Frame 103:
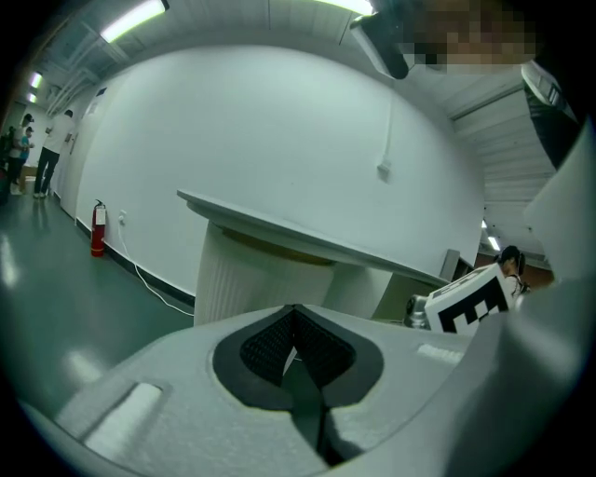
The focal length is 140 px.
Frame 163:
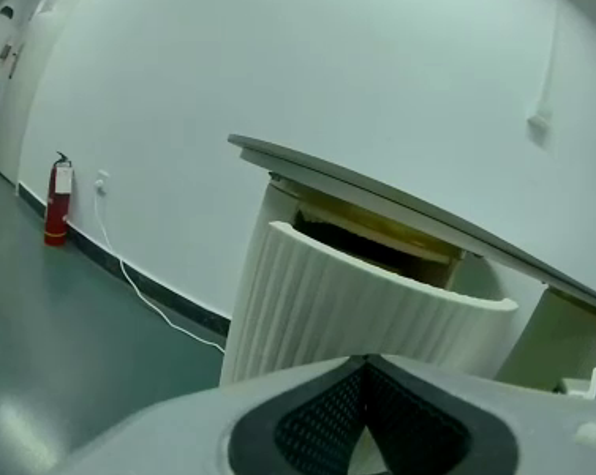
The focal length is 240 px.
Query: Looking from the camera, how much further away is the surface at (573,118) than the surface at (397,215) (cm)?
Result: about 31.5 cm
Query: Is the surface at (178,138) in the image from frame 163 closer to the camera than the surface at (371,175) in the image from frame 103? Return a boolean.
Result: false
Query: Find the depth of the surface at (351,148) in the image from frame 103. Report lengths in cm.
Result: about 75.9 cm
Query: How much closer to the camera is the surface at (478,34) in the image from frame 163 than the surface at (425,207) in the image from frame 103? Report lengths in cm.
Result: 30.1 cm
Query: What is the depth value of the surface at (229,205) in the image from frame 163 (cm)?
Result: about 90.4 cm
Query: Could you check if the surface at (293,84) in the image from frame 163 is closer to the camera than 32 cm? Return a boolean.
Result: false
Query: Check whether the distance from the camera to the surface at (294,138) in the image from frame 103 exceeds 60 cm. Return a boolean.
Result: true
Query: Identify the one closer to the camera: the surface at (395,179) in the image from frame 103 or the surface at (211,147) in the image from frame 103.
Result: the surface at (211,147) in the image from frame 103
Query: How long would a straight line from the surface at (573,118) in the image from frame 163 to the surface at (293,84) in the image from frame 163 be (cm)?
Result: about 114.8 cm
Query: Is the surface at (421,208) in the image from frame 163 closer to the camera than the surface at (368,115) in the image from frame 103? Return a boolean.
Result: true
